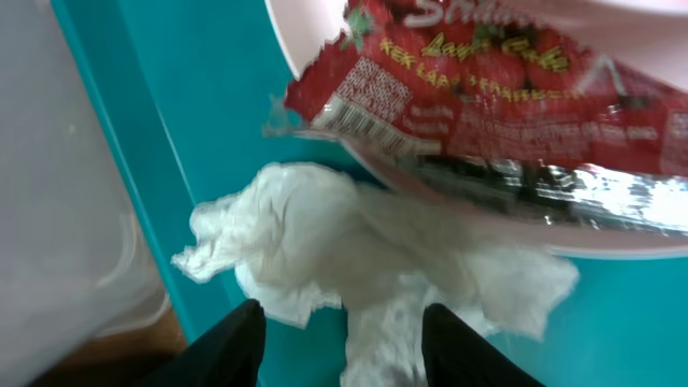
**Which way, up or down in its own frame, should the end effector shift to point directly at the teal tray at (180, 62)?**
For pointing at the teal tray at (180, 62), the required vertical shift in the gripper frame is up.

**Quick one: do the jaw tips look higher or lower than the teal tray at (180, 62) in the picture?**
The jaw tips are lower in the picture.

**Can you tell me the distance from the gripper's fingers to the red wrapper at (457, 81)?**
I'd put it at 7.2 cm.

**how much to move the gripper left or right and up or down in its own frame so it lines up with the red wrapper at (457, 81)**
Move 3.1 cm to the right and 5.8 cm up.

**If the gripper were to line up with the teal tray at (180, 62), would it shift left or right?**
Easy: left.

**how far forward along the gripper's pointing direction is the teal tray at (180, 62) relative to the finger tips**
7.2 cm or so.

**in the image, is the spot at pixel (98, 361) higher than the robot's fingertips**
No.

